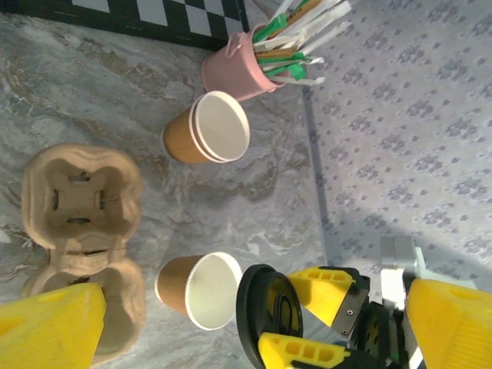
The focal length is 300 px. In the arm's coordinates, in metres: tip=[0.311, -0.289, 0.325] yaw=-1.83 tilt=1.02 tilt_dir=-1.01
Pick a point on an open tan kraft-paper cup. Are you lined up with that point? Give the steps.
Open tan kraft-paper cup: pixel (201, 292)
Where the gripper would land if lowered vertically: (37, 267)
Error right in the image ≈ 0.178 m
Error up in the image ≈ -0.035 m
Image right, in the arm's axes = (cos(yaw), sin(yaw)) = (cos(-1.83), sin(-1.83)) = (-0.256, -0.967)
Image up, in the arm's axes = (-sin(yaw), cos(yaw)) = (0.967, -0.256)
Move = error right · image right + error up · image up = 0.178 · (-0.256, -0.967) + (-0.035) · (0.967, -0.256) = (-0.079, -0.163) m
Target = tip + move = (0.311, -0.289) + (-0.079, -0.163) = (0.232, -0.452) m
Length of the move = √((-0.079)² + (-0.163)²) = 0.181 m
Lined up (within 0.02 m)? 0.181 ≥ 0.02, so no
